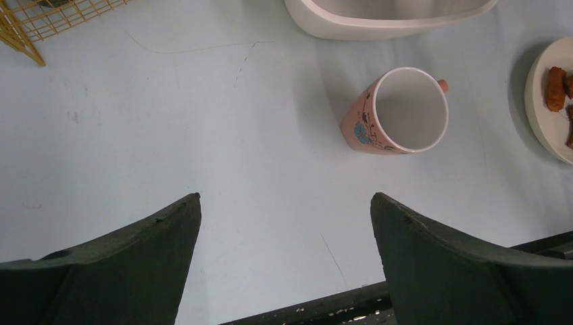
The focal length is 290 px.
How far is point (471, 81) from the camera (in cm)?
41.6
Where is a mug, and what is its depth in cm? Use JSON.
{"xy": [394, 122], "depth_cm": 34.1}
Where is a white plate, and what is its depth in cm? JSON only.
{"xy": [550, 123], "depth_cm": 43.7}
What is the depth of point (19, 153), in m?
0.281
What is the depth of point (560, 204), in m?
0.436
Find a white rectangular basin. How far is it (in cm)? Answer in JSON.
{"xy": [337, 19], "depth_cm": 28.4}
